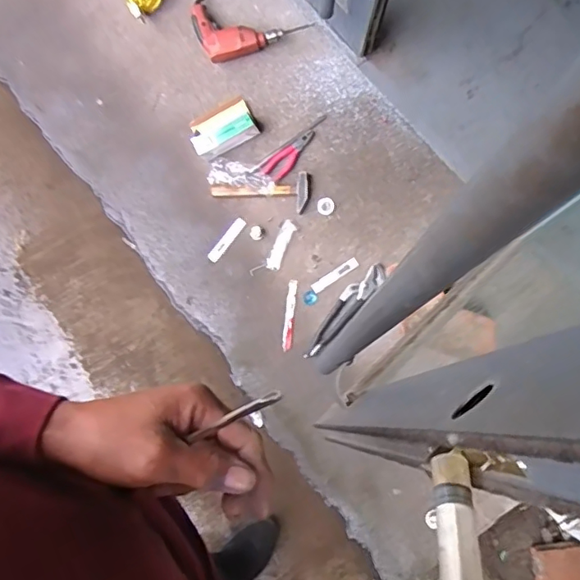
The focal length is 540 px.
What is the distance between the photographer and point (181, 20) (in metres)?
1.234

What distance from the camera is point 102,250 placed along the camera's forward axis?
1245 millimetres

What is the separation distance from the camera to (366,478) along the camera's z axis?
3.926 feet

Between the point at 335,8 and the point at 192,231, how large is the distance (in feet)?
1.927

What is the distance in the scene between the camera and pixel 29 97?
4.180 feet

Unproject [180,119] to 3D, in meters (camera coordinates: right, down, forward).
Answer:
(-0.260, -0.407, 1.249)

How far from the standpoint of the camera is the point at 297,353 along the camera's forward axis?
1.216 m

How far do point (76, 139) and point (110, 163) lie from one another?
0.342 ft

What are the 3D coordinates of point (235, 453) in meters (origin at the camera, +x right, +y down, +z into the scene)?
(-0.035, 0.102, 0.351)

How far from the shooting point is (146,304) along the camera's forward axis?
1.232m

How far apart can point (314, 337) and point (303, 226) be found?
249 millimetres

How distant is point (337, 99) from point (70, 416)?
1069 mm

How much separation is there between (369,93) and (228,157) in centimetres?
36.2

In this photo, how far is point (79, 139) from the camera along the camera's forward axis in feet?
4.161

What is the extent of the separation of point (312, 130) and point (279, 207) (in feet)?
0.641

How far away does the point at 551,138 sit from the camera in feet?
0.619

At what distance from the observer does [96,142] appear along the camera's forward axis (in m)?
1.258

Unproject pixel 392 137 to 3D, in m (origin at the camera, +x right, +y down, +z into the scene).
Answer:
(0.235, -0.352, 1.217)
